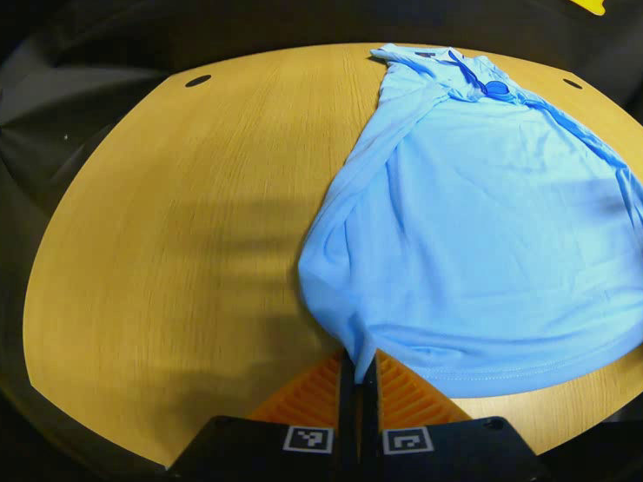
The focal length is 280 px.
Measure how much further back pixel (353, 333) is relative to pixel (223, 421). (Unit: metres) ~0.072 m
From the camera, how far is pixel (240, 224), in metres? ~0.206 m
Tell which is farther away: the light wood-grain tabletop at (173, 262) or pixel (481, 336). the light wood-grain tabletop at (173, 262)
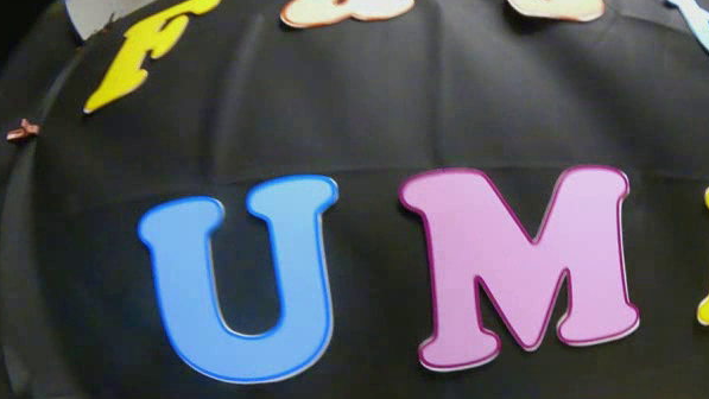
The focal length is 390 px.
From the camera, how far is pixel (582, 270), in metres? ~0.478 m
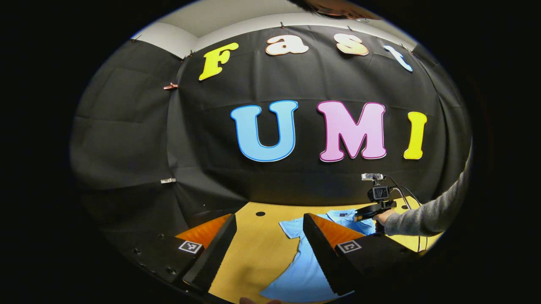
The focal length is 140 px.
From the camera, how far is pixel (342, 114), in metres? ~0.543 m
